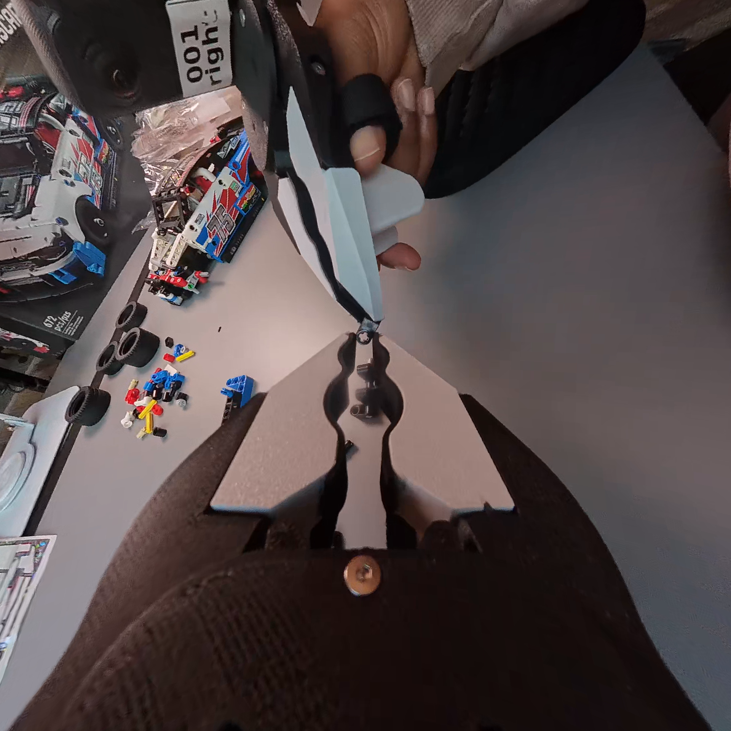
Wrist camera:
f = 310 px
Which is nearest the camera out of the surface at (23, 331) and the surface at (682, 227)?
the surface at (682, 227)
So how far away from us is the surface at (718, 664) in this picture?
9.6 cm
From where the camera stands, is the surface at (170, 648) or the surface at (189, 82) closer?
the surface at (170, 648)
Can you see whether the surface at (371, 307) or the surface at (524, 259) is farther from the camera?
the surface at (524, 259)
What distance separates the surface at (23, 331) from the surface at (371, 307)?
60.0 cm
